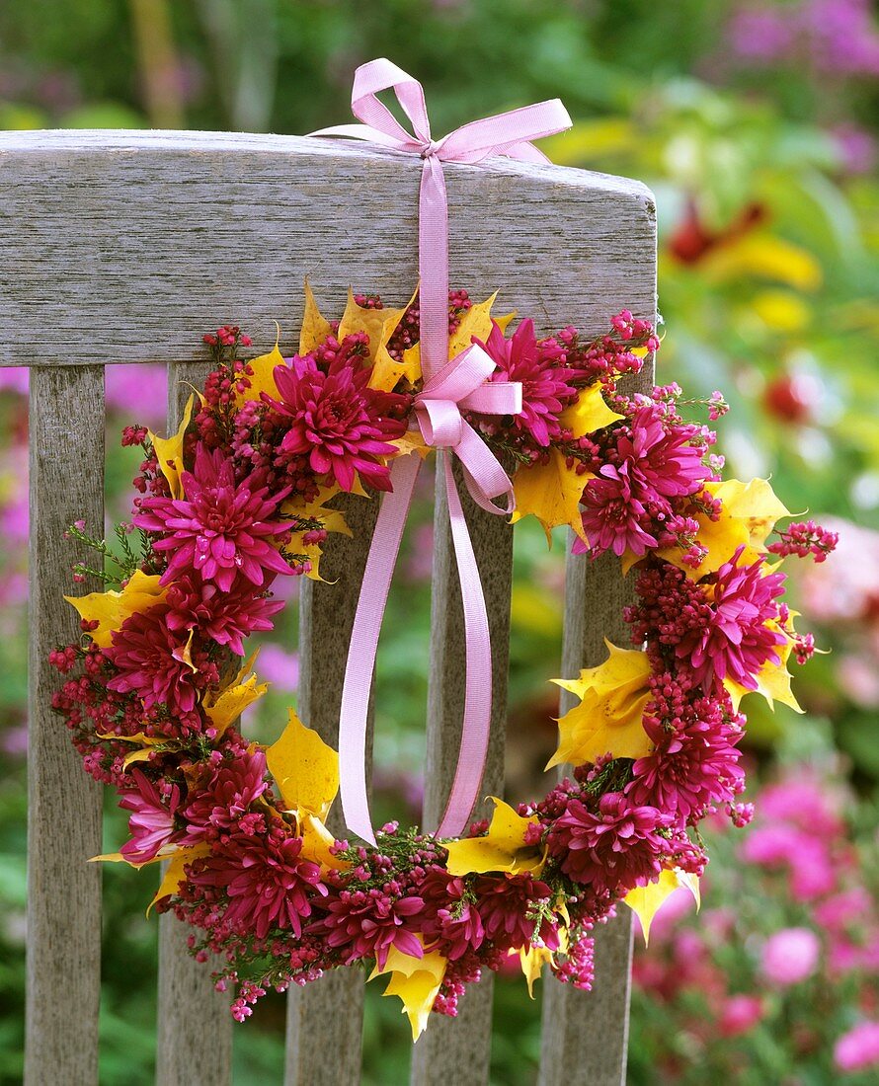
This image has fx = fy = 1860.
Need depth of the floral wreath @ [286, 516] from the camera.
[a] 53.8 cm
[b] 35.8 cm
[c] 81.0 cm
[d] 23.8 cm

[c] 81.0 cm

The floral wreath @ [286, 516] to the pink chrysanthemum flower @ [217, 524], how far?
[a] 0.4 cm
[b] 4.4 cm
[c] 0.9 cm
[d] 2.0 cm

[b] 4.4 cm

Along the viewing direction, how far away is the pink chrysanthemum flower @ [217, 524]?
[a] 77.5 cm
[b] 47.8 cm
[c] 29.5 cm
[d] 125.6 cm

[a] 77.5 cm

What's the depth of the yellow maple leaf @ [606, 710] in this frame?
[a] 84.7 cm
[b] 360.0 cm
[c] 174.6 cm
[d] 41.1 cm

[a] 84.7 cm

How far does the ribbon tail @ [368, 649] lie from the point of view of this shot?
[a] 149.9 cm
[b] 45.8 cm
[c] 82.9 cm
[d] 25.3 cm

[c] 82.9 cm

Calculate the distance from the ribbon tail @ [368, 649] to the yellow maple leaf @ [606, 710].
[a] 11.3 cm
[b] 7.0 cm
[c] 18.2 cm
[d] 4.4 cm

[a] 11.3 cm

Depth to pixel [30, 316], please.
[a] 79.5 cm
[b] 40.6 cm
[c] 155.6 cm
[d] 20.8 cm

[a] 79.5 cm

